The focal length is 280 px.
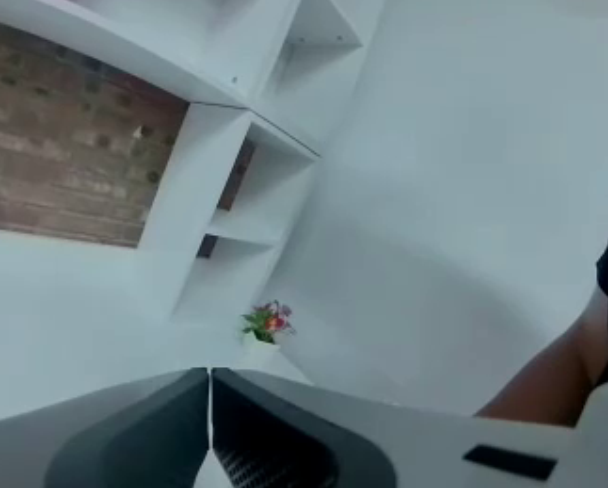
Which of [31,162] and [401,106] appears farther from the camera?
[401,106]

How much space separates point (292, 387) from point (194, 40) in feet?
2.494

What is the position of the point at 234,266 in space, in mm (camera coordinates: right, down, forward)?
(-212, 72, 864)

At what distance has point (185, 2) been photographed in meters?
0.499

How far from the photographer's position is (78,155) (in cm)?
52.3

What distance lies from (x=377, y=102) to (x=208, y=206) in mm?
674

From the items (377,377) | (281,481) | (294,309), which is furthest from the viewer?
(294,309)

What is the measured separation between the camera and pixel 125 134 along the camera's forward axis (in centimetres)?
60.0

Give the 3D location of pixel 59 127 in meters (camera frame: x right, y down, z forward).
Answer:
(-0.546, -0.277, 0.457)

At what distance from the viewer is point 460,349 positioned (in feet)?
2.379

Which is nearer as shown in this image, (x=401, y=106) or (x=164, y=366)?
(x=164, y=366)

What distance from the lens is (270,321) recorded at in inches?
26.10

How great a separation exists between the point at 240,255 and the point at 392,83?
0.732 metres

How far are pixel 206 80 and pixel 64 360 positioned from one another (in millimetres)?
553

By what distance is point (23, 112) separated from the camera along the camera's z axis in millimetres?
376

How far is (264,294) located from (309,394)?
0.973 m

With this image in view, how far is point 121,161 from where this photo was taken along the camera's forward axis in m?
0.623

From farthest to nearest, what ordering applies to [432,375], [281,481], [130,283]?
[432,375] → [130,283] → [281,481]

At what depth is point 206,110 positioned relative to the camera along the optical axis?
1.904 ft

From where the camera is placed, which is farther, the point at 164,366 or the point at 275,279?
the point at 275,279

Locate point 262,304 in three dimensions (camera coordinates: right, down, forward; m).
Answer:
(-0.146, 0.224, 1.042)

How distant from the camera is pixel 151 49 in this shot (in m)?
0.323

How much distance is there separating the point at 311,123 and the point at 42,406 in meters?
0.860
